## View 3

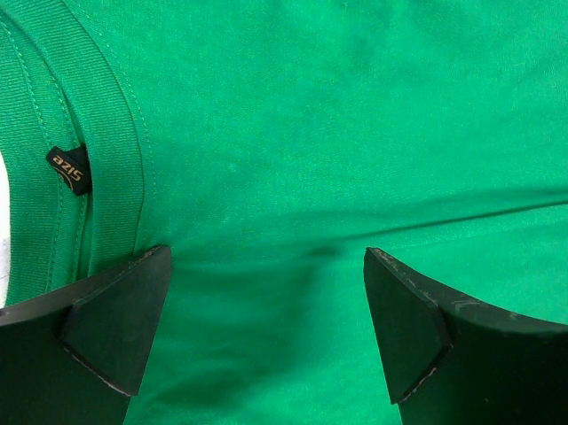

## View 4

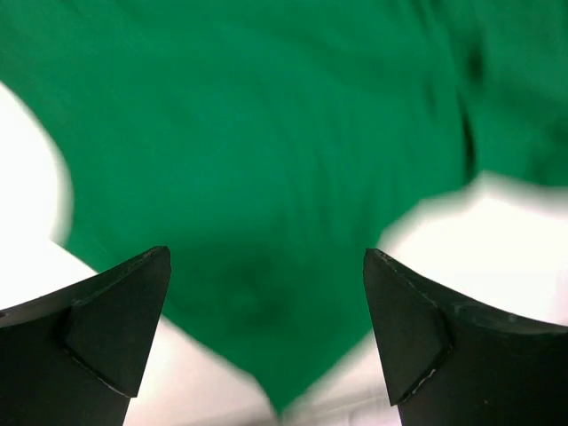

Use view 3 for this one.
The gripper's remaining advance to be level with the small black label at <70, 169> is 1 cm.
